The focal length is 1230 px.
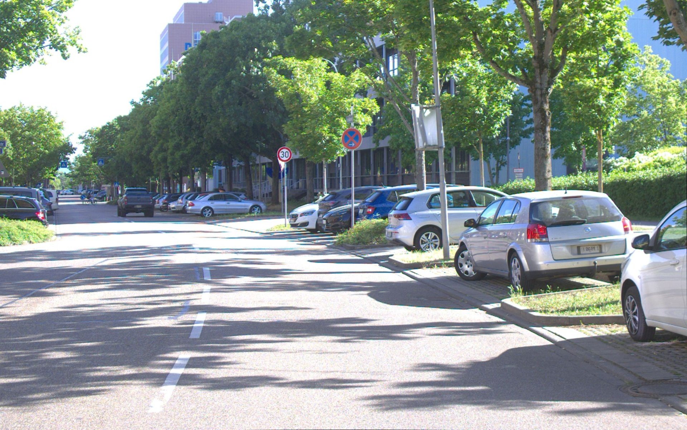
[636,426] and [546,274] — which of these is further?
[546,274]

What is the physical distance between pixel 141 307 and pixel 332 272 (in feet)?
23.3

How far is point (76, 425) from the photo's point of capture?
8.14m

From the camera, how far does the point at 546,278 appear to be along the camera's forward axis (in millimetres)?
17489

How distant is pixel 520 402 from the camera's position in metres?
9.14

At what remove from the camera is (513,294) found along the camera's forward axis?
1796 cm

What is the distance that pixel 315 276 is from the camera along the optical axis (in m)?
22.3

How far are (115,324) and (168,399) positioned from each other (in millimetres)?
5600

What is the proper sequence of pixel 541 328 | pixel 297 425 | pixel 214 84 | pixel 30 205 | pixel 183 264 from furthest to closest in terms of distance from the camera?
pixel 214 84, pixel 30 205, pixel 183 264, pixel 541 328, pixel 297 425

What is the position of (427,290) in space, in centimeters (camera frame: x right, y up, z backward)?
(138, -127, -1966)

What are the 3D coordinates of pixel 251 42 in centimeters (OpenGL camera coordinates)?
(-490, 908, -6696)

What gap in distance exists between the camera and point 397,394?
9549 millimetres

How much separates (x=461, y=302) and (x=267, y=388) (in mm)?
8439

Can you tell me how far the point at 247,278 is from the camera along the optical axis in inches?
840

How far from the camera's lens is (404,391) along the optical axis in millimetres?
9548

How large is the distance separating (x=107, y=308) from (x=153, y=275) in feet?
18.3

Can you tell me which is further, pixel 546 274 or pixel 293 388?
pixel 546 274

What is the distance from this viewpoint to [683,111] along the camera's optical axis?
179 ft

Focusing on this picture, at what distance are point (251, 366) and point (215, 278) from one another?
10.4 m

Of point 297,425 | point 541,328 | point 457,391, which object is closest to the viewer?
point 297,425

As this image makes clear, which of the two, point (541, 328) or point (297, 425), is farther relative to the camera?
point (541, 328)

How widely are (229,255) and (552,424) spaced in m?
19.8

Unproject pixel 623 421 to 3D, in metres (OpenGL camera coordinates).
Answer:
(1.94, -1.43, -8.40)
